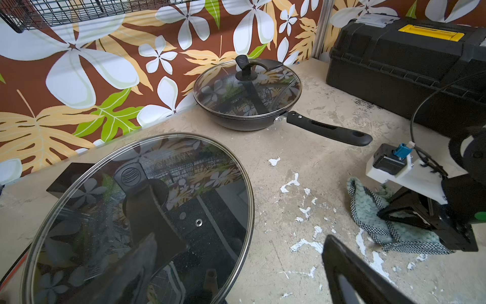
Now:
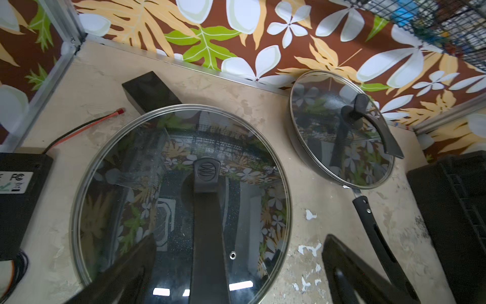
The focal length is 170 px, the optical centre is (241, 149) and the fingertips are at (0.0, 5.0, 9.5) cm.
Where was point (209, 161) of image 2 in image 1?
[129, 167]
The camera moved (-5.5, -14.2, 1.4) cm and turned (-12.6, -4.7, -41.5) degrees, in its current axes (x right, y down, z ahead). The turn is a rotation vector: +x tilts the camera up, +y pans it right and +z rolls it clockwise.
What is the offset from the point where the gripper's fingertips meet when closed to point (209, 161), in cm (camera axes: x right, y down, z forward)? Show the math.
In image 1: (129, 167)
Lens distortion: small
With the camera's turn undone = (129, 167) rotated by (12.6, 4.7, 41.5) degrees = (171, 58)
Parallax in y = 58 - 161 = -103 px
Pixels from centre = 58 - 149 = -91 px
Depth = (focal length * move down - pixels from centre * move ahead) / parallax = (170 * (-14.2) - (-91) * 1.4) / (-103) = (-2414 - (-127.4)) / (-103) = -2286.6 / (-103) = 22.2 cm
Right of the camera ≈ -4.1 cm
Down from the camera ≈ 1.4 cm
Offset = (right, down, depth) - fingertips = (-4.1, 1.4, 22.2) - (0.0, 5.0, 9.5) = (-4.1, -3.6, 12.7) cm
Is that point where the fingertips would close? no
